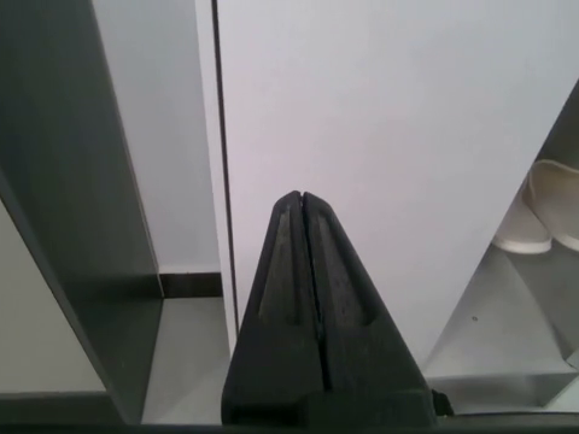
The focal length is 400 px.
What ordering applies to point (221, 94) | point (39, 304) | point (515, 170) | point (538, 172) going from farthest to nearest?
point (538, 172) → point (39, 304) → point (515, 170) → point (221, 94)

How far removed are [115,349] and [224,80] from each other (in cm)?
46.4

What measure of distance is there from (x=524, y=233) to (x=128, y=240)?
57.4 centimetres

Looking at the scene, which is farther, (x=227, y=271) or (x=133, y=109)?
(x=133, y=109)

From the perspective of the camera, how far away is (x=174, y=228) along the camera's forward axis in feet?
2.53

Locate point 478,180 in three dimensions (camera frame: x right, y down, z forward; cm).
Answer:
(16.9, -3.3, 36.5)

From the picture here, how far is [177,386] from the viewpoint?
745 mm

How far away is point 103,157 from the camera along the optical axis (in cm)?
53.8

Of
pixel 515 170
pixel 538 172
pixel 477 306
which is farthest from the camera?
pixel 477 306

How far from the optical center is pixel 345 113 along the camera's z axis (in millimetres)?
309

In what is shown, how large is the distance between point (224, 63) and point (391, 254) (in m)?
0.26

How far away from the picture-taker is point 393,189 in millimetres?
363

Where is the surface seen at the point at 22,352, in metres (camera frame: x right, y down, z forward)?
(-0.343, 0.174, 0.483)

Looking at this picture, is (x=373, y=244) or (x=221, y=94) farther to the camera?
(x=373, y=244)

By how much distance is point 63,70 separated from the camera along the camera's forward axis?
425 millimetres

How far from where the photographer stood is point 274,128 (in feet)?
1.02

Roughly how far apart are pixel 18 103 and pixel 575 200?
0.67 m

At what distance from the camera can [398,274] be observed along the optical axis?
17.42 inches

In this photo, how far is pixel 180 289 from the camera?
87.7 centimetres

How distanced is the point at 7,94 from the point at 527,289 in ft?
2.73

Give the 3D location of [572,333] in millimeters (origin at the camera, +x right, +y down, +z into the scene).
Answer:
(447, 185, 643)

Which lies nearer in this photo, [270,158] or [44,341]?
[270,158]

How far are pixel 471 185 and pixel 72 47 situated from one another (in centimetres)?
45.8
